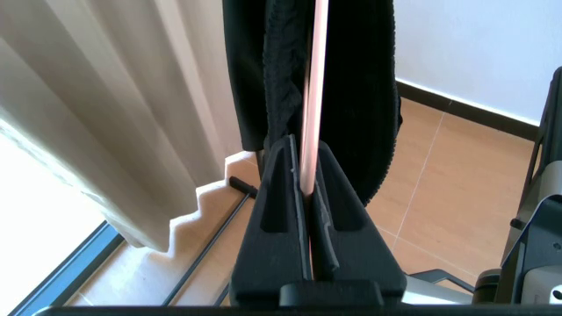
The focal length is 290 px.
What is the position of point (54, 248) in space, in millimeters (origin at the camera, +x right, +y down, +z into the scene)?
(-830, 340, 1049)

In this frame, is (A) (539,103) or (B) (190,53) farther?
(A) (539,103)

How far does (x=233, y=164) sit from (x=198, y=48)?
60.8 centimetres

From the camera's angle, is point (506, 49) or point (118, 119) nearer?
point (118, 119)

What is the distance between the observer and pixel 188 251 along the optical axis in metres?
1.150

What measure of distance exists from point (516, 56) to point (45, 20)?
1.526 metres

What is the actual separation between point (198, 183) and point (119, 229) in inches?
14.75

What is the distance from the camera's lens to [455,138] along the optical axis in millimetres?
1392

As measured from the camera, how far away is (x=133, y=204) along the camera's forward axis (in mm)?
915

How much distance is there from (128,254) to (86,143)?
0.622 metres

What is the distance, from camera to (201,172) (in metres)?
1.214

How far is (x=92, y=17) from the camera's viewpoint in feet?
2.101

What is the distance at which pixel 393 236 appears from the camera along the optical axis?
3.709 ft

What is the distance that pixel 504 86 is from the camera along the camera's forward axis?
1.243m

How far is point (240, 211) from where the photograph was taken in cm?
123.8

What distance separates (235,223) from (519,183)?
1.223m

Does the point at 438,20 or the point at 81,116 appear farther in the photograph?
the point at 438,20

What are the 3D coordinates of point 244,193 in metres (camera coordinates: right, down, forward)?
(-0.154, 0.163, 1.288)

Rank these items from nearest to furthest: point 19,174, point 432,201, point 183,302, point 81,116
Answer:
point 81,116 → point 19,174 → point 183,302 → point 432,201

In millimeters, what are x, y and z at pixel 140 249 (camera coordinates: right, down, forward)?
(-564, 380, 1166)

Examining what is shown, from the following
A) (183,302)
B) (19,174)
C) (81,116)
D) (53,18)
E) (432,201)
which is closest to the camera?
(53,18)

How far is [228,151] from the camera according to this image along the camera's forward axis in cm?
134.3

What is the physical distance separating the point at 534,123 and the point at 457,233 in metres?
0.650
